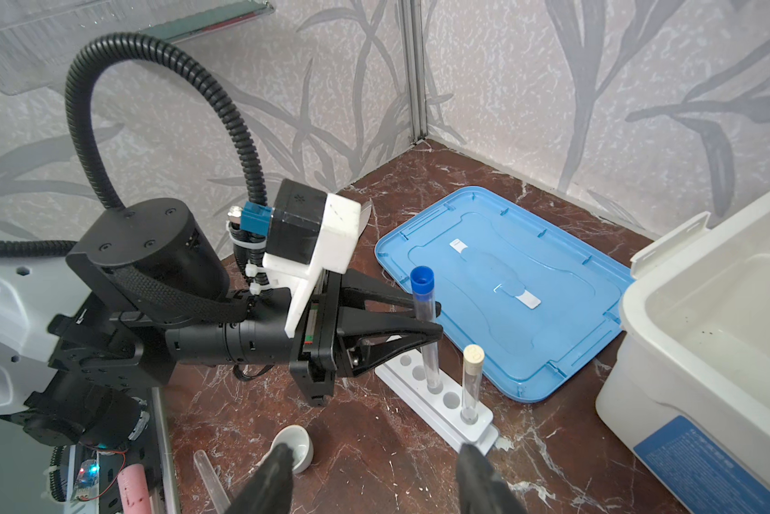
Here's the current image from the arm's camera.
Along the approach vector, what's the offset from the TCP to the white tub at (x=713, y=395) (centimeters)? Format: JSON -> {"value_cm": 7.1}
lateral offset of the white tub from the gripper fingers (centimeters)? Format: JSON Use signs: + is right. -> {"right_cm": 20.4}
